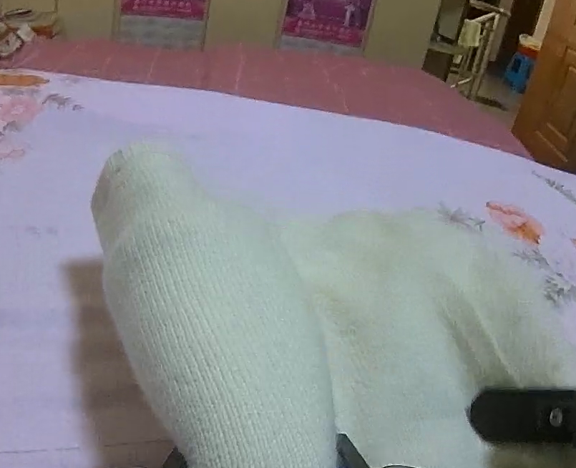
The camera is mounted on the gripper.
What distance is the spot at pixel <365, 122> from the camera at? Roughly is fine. 50 cm
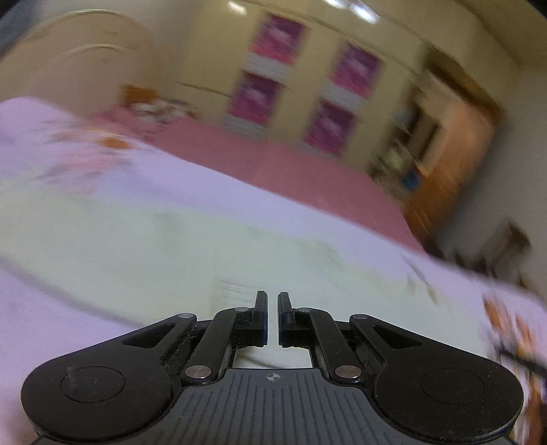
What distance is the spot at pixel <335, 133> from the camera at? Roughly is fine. 221 cm
